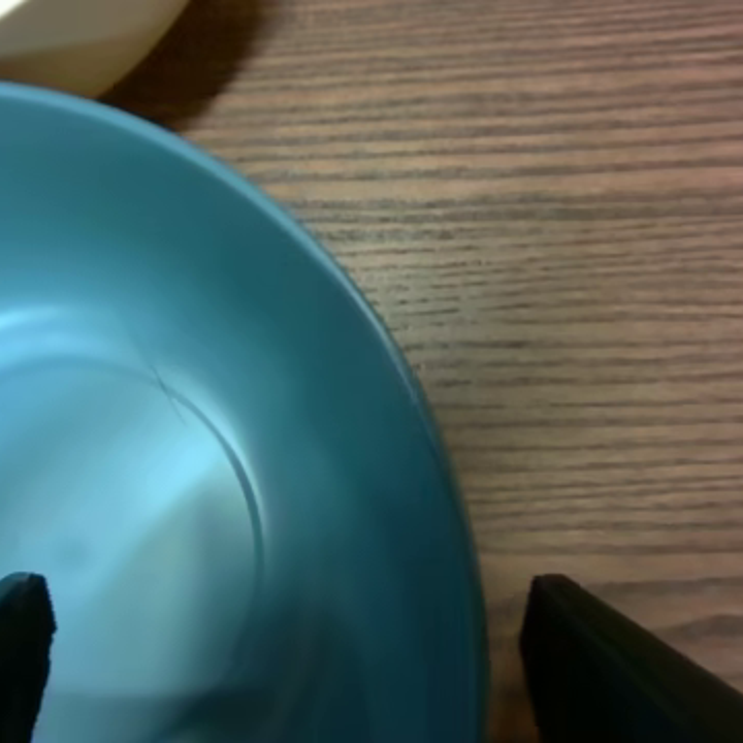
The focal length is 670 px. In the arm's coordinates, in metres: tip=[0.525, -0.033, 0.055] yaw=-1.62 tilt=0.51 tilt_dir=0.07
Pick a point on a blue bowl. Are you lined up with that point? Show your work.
Blue bowl: at (9, 353)
Spot straight below the gripper: (293, 547)
Gap right in the image: about -0.070 m
Gap up in the image: about 0.044 m
Image right, in the arm's axes = (cos(yaw), sin(yaw)) = (cos(-1.62), sin(-1.62)) = (-0.049, -0.999)
Image up, in the arm's axes = (-sin(yaw), cos(yaw)) = (0.999, -0.049)
Move = gap right * image right + gap up * image up = -0.070 * (-0.049, -0.999) + 0.044 * (0.999, -0.049) = (0.047, 0.068) m
Goal = tip + move = (0.525, -0.033) + (0.047, 0.068) = (0.572, 0.035) m
Length of the move = sqrt(0.047^2 + 0.068^2) = 0.083 m
Lined up (within 0.02 m)? 0.083 >= 0.02, so no
